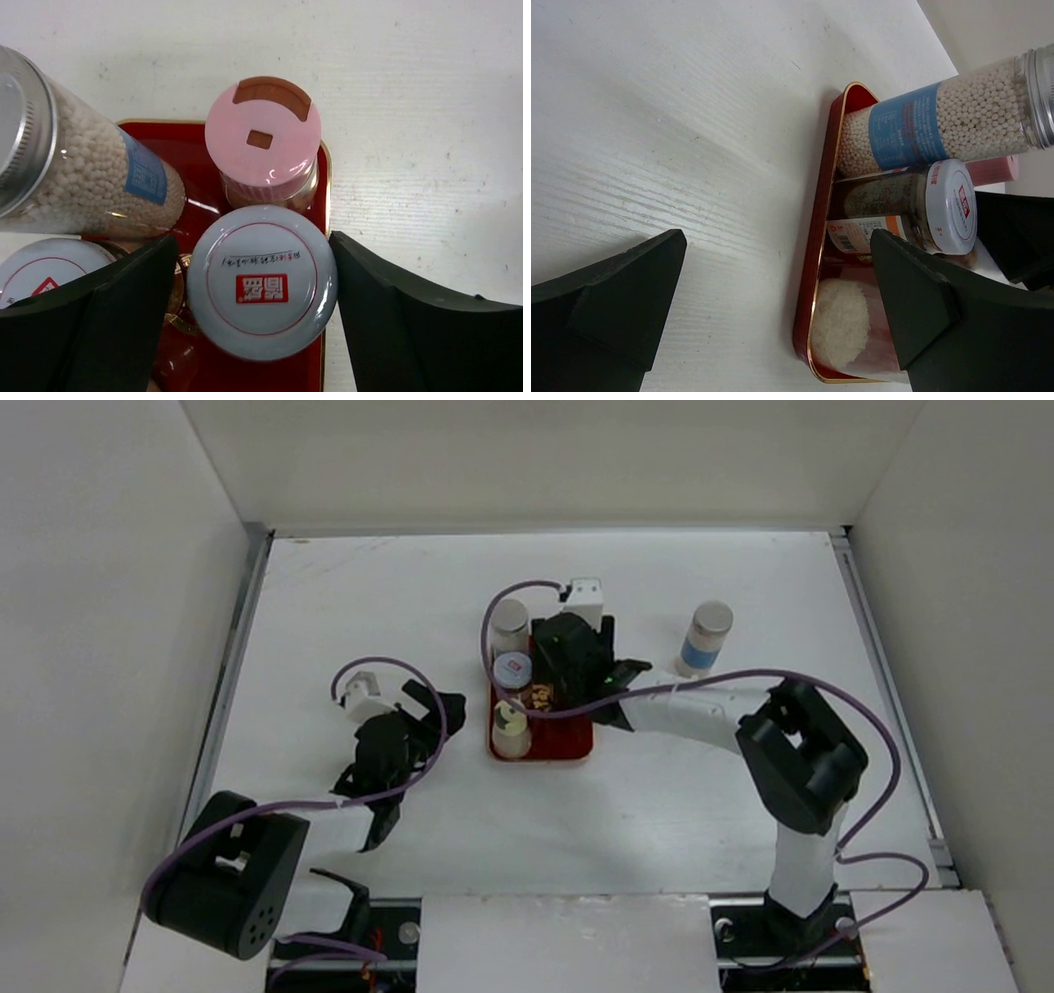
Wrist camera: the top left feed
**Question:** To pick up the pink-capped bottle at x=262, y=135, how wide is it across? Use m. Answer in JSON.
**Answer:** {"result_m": 0.044}

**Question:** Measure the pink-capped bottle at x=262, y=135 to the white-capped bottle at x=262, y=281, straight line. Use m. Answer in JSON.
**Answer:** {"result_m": 0.057}

